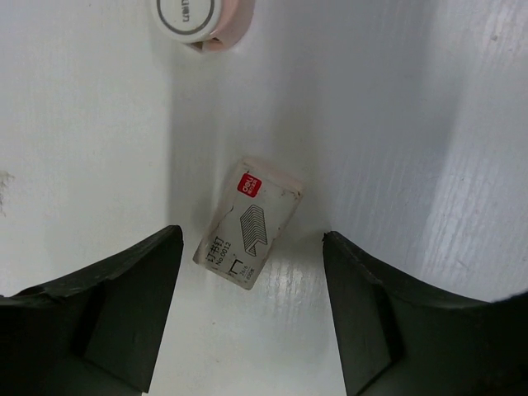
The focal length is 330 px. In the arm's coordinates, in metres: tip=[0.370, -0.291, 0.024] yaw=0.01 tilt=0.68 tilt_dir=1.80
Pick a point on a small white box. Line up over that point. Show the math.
Small white box: pixel (249, 223)
Spot straight below the gripper: (250, 237)
Error right in the image ≈ 0.001 m
Error up in the image ≈ 0.008 m
Image right, in the arm's axes = (cos(yaw), sin(yaw)) = (cos(0.01), sin(0.01)) = (1.000, 0.010)
Image up, in the arm's axes = (-sin(yaw), cos(yaw)) = (-0.010, 1.000)
Move = error right × image right + error up × image up = 0.001 × (1.000, 0.010) + 0.008 × (-0.010, 1.000) = (0.001, 0.008) m
Target = tip + move = (0.370, -0.291) + (0.001, 0.008) = (0.371, -0.283) m
Distance to move = √(0.001² + 0.008²) = 0.008 m
Lined up before moving (within 0.02 m)? 0.008 < 0.02, so yes
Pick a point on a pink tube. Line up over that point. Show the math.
Pink tube: pixel (199, 16)
Spot straight below the gripper: (250, 237)
Error right in the image ≈ -0.013 m
Error up in the image ≈ 0.087 m
Image right, in the arm's axes = (cos(yaw), sin(yaw)) = (cos(0.01), sin(0.01)) = (1.000, 0.010)
Image up, in the arm's axes = (-sin(yaw), cos(yaw)) = (-0.010, 1.000)
Move = error right × image right + error up × image up = -0.013 × (1.000, 0.010) + 0.087 × (-0.010, 1.000) = (-0.014, 0.087) m
Target = tip + move = (0.370, -0.291) + (-0.014, 0.087) = (0.356, -0.204) m
Distance to move = √((-0.014)² + 0.087²) = 0.088 m
Lined up before moving (within 0.02 m)? 0.088 ≥ 0.02, so no
